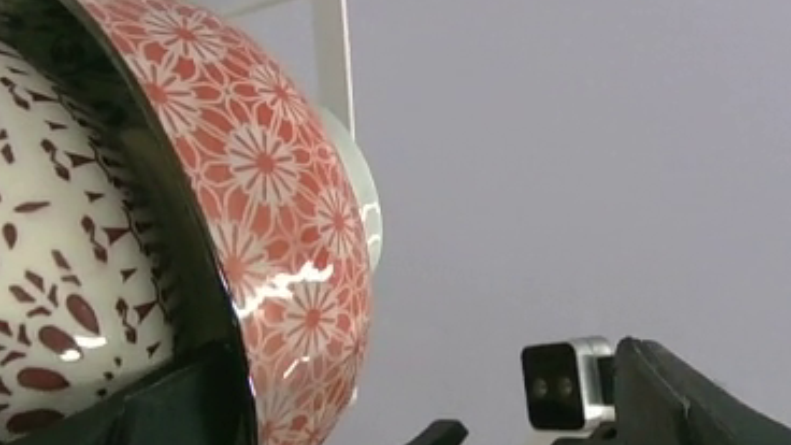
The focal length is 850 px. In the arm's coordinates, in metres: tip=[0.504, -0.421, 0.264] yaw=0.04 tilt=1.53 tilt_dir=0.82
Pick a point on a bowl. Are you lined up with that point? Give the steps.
Bowl: pixel (22, 213)
Where the gripper would land if it went straight down: (350, 356)
Error right in the image ≈ -0.037 m
Error up in the image ≈ 0.027 m
Image right, in the arm's axes = (cos(yaw), sin(yaw)) = (cos(0.04), sin(0.04)) = (0.999, 0.040)
Image up, in the arm's axes = (-sin(yaw), cos(yaw)) = (-0.040, 0.999)
Move = error right × image right + error up × image up = -0.037 × (0.999, 0.040) + 0.027 × (-0.040, 0.999) = (-0.038, 0.025) m
Target = tip + move = (0.504, -0.421) + (-0.038, 0.025) = (0.466, -0.396) m
Length of the move = √((-0.038)² + 0.025²) = 0.045 m
Lined up (within 0.02 m)? 0.045 ≥ 0.02, so no
